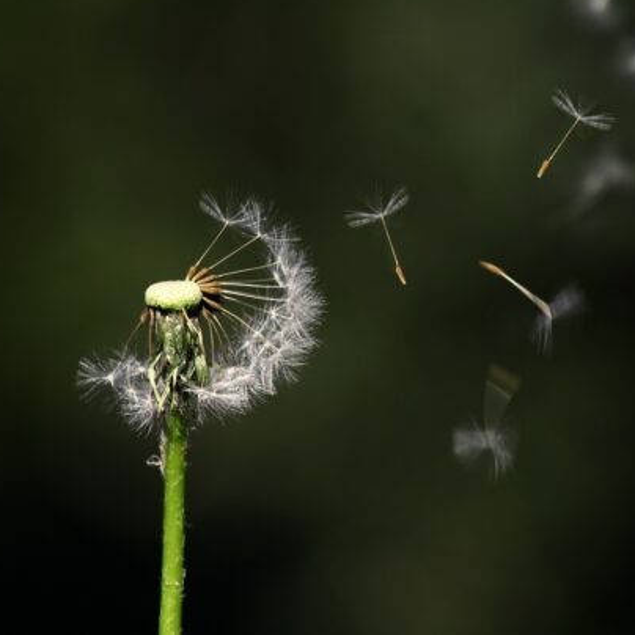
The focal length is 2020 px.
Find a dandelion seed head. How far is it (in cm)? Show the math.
Location: (220, 327)
Opposite edges: (126, 418), (299, 249)
Apparent size = sqrt((299 - 126)^2 + (418 - 249)^2) = 242 px
Actual size: about 3.9 cm
Depth = focal length * actual size / apparent size = 2020 * 3.9 / 242 = 32.6 cm
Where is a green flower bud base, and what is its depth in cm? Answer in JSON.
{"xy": [173, 296], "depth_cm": 28.3}
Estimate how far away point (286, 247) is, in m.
0.371
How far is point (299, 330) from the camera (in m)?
0.347
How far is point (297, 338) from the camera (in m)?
0.345
